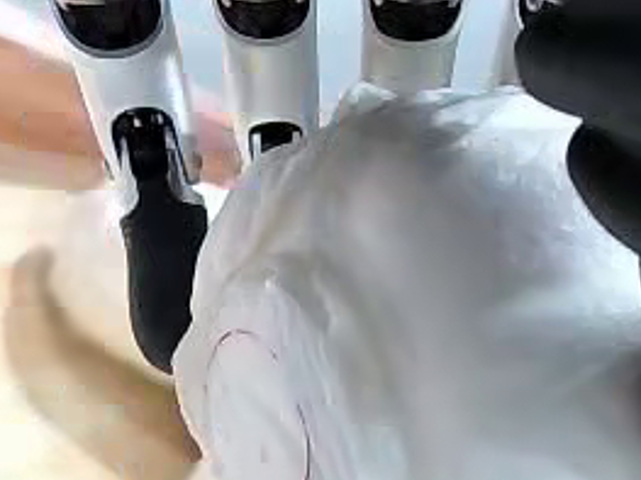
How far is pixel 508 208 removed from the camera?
0.09 m

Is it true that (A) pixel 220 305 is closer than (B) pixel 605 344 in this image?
No

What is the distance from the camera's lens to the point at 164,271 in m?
0.16

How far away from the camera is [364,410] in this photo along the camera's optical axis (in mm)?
90

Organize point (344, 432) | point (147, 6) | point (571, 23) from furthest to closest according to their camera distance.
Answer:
1. point (147, 6)
2. point (344, 432)
3. point (571, 23)

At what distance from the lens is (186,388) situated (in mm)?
121

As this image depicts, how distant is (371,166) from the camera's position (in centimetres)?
10.1

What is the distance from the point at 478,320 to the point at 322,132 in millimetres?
40

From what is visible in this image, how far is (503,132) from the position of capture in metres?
0.10

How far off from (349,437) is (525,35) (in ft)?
0.16

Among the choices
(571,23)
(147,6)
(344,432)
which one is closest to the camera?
(571,23)

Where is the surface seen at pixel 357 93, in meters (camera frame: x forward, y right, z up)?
(0.124, 0.006, 0.023)

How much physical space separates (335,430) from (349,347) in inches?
0.42

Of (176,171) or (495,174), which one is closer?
(495,174)

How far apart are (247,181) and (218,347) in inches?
1.10

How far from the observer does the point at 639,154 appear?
6.4 centimetres

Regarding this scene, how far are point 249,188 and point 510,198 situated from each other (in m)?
0.04

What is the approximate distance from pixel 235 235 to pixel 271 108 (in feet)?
0.18

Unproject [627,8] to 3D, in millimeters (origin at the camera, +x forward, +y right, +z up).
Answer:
(58, 23, 17)

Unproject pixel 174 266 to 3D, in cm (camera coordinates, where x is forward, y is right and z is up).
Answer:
(15.6, -3.0, -0.6)

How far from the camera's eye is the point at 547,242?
8.8cm

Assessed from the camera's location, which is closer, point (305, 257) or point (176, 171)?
point (305, 257)

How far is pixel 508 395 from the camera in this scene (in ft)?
0.27
